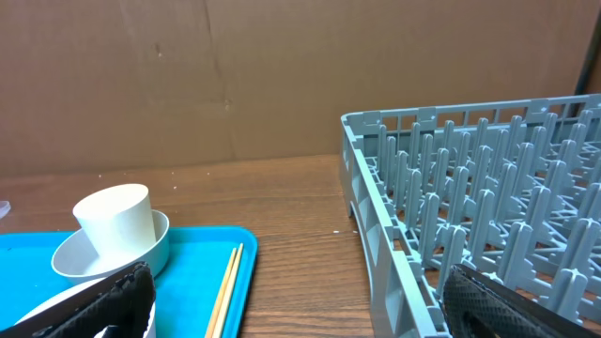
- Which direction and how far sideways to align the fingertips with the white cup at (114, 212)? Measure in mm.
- Maybe 194 mm left.
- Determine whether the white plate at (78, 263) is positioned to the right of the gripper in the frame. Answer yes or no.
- no
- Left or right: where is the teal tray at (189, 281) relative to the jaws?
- Left!
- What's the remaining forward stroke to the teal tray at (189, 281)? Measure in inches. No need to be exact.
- That'd be 7 in.
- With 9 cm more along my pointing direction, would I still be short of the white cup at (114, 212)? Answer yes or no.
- yes
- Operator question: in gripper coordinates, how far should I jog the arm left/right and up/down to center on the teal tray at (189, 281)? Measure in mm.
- Move the gripper 124 mm left and 187 mm down.
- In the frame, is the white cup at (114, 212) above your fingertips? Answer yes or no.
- Yes.
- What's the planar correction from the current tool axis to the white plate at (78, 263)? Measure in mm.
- It's 251 mm left and 170 mm down.
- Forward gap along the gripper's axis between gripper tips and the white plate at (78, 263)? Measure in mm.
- Close to 193 mm.
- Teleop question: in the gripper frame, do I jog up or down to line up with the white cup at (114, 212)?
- For pointing at the white cup at (114, 212), the required vertical shift in the gripper frame is down.
